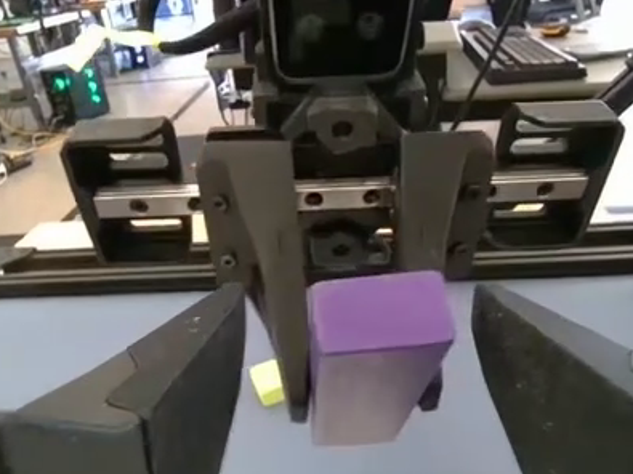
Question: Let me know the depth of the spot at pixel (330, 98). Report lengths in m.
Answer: The camera is 0.175 m from the spot at pixel (330, 98).

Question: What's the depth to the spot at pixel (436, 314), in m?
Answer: About 0.094 m.

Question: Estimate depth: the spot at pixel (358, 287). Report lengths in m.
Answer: Roughly 0.095 m from the viewpoint.

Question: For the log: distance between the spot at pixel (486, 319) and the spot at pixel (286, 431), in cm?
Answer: 30.1 cm

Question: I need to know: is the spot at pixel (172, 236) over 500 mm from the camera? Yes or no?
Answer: no

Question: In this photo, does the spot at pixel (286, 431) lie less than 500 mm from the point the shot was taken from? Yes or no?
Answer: yes

